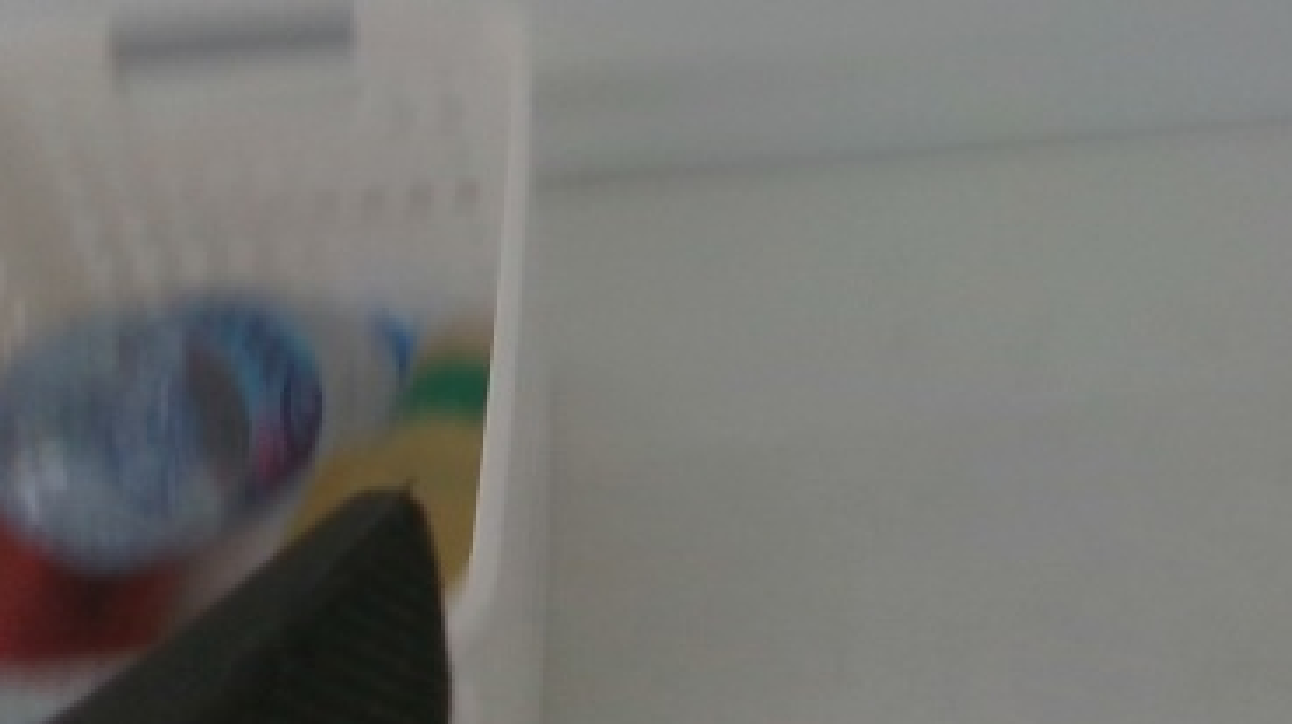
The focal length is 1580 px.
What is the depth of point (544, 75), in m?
0.63
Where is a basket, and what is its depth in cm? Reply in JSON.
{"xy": [281, 148], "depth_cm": 51.0}
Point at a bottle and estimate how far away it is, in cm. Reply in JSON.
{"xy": [162, 410], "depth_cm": 42.9}
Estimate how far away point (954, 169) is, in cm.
67.6
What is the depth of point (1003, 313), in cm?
59.7
